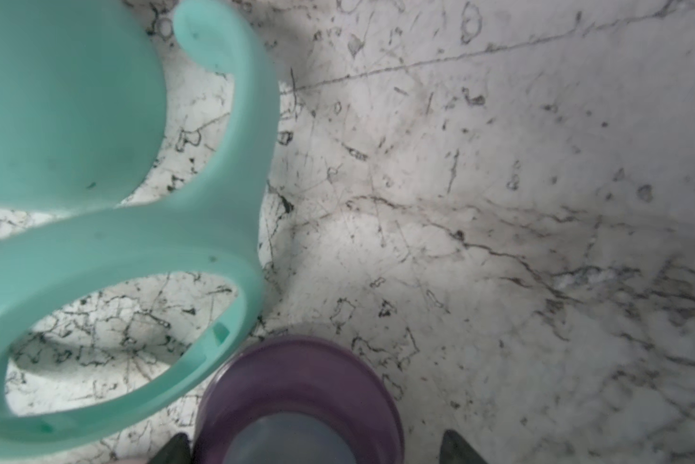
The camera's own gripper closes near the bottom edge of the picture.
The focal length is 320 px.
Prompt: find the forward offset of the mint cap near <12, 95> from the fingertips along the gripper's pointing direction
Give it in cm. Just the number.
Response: 1.0

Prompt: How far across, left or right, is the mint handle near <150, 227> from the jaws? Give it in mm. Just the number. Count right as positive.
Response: -30

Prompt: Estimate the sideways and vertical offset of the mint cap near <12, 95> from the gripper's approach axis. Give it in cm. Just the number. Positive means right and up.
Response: [-6.3, 8.9]

